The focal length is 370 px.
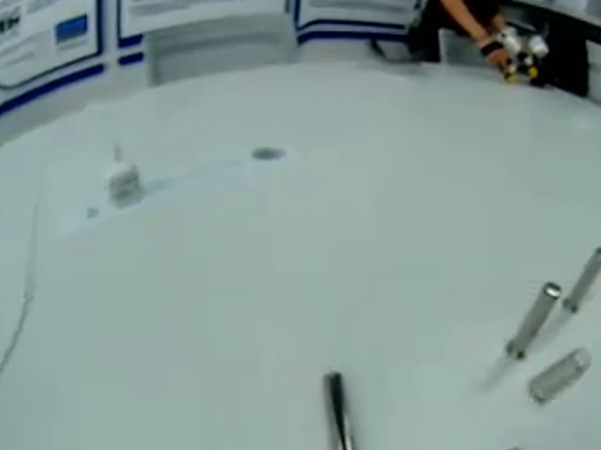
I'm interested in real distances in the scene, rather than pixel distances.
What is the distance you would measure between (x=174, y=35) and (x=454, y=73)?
84.9 cm

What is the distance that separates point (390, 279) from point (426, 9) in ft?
4.795

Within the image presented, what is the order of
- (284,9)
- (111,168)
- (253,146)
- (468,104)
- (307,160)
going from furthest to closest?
(284,9) > (468,104) > (253,146) > (307,160) > (111,168)

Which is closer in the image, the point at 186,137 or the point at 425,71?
the point at 186,137

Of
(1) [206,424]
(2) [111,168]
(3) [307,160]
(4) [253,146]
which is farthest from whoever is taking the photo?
(4) [253,146]

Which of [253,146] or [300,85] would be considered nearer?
[253,146]

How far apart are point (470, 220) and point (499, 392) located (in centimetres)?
18.7

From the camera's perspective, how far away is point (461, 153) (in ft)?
1.508

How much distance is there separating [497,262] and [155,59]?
0.897m

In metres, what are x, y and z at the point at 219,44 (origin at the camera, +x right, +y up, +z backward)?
(-0.240, 0.481, -0.884)

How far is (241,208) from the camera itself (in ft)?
1.101

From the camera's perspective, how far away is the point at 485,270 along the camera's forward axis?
0.261 metres

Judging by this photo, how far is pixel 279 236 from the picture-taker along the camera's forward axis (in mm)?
299

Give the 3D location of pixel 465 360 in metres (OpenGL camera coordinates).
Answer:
(0.097, -0.081, -0.193)

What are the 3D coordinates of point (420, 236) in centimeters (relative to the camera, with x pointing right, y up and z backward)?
(10.0, -0.8, -29.9)

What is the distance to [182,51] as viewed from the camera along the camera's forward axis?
84.4 cm

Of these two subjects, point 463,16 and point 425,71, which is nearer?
point 425,71

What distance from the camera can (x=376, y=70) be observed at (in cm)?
93.6

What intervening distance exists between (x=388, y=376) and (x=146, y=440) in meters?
0.142

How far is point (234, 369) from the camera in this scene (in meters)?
0.197

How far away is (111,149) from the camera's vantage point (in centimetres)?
48.9

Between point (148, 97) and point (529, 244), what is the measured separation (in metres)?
0.772

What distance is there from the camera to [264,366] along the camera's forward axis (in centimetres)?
19.9
